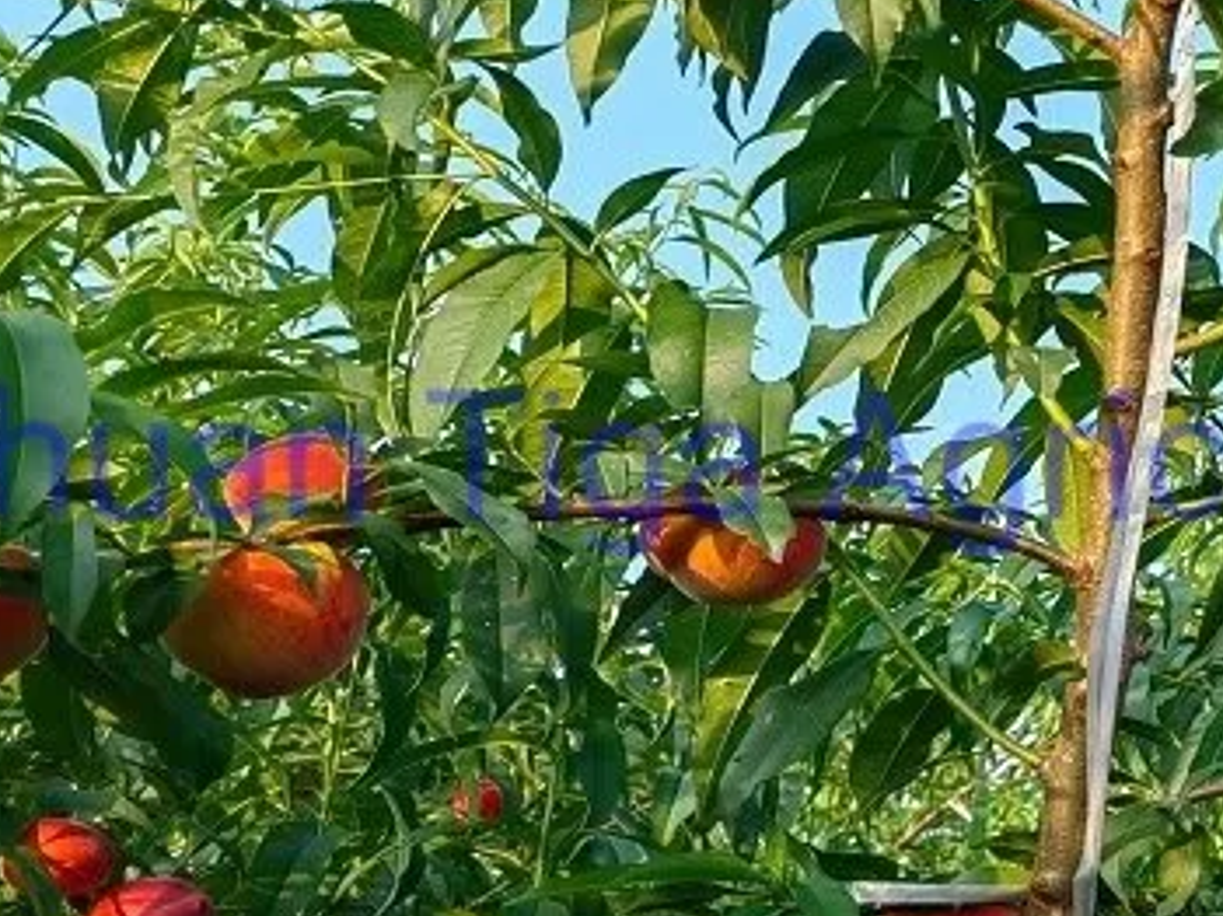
(1) Find the distance between the peach on branch @ (274,620) and the surface at (924,113). A rough figure will do.
Solution: 0.3 m.
(2) how far is it the surface at (840,187) to the surface at (249,561)
A rough figure will do.
Solution: 0.3 m.
(3) please estimate depth for the peach on branch @ (274,620)
A rough figure will do.
Solution: 1.6 m.
(4) What distance separates the surface at (924,113) from the camera? A rough figure will do.
Solution: 1.6 m.
(5) the depth at the surface at (333,494)? A rough figure will do.
Solution: 1.6 m.
(6) Depth reading at the surface at (840,187)? A rough figure will do.
Solution: 1.7 m.
